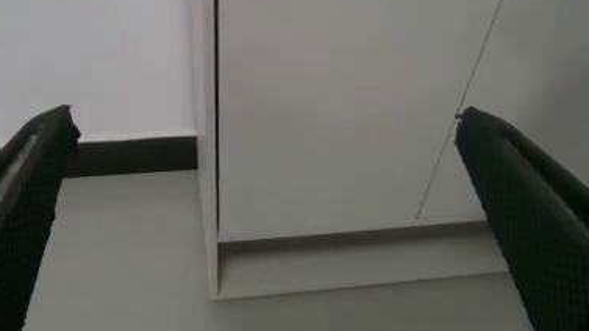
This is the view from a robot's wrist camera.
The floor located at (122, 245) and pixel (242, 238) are 22.2 centimetres apart.
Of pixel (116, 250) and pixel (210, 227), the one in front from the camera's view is pixel (210, 227).
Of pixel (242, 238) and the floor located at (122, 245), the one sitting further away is the floor located at (122, 245).
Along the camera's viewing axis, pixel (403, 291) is 71.5 centimetres out.
